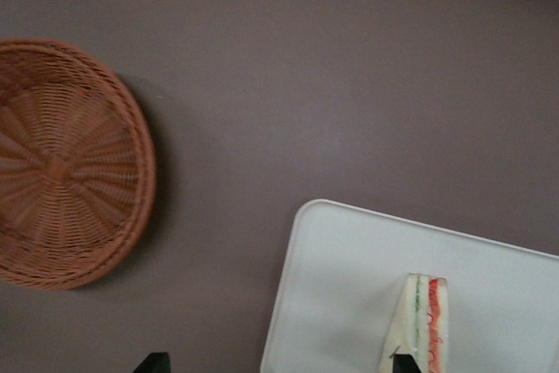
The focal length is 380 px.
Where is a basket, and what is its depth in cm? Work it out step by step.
Position in the image: (78, 159)
Edges: (77, 48), (77, 285)
Span in the image = 285 - 48 = 237 px
Physical span ≈ 27.2 cm
Depth = focal length × physical span / span in the image = 380 × 27.2 / 237 = 43.6 cm
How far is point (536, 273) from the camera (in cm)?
46.5
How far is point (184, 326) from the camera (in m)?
0.506
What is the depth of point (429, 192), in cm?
46.5
